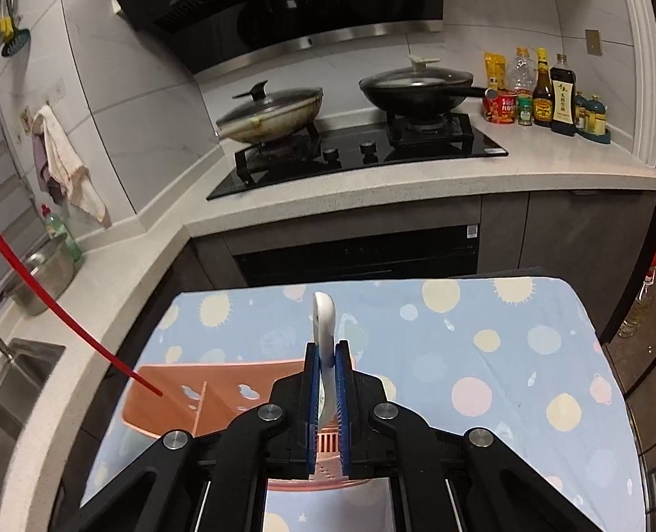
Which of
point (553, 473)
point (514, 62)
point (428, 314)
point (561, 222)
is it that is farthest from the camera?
point (514, 62)

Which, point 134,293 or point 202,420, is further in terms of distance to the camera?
point 134,293

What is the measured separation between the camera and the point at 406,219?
0.622 m

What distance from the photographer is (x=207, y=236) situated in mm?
690

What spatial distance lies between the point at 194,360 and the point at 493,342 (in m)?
0.402

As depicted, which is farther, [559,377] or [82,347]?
[82,347]

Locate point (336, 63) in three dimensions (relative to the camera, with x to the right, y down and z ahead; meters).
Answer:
(0.028, -0.709, 0.898)

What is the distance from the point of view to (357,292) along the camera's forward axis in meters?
0.422

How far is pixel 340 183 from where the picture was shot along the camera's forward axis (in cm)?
61.9

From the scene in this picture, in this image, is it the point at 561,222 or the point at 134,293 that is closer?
the point at 134,293

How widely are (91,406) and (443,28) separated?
1.374m

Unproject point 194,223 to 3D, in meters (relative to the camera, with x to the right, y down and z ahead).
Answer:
(-0.310, -0.100, 0.661)

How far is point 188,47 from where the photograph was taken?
2.462ft

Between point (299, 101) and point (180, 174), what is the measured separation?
447mm

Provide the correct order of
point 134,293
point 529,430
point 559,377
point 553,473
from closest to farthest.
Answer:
point 553,473 < point 529,430 < point 559,377 < point 134,293

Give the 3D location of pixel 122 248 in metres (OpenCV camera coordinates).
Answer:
(-0.534, -0.050, 0.664)

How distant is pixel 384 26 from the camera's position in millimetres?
746

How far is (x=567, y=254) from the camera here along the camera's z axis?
24.43 inches

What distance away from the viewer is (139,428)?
0.566 ft

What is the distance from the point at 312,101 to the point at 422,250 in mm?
480

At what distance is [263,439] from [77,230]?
3.332 ft

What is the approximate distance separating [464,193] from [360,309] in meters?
0.340

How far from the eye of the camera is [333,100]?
3.243 feet
